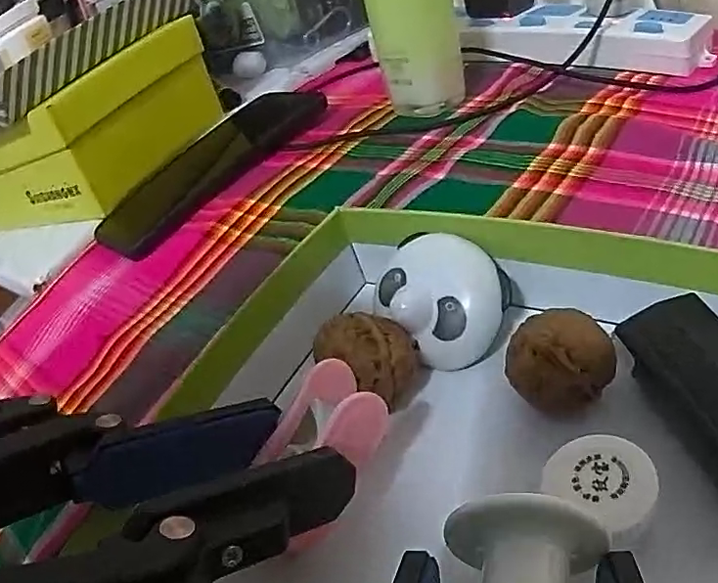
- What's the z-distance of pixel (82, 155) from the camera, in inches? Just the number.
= 15.2
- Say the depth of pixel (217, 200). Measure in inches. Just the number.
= 13.6
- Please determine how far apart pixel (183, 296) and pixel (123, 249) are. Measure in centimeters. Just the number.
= 8.1
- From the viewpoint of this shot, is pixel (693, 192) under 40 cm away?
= yes
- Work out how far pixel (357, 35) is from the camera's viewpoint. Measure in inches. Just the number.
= 22.9
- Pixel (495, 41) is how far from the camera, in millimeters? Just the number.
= 388
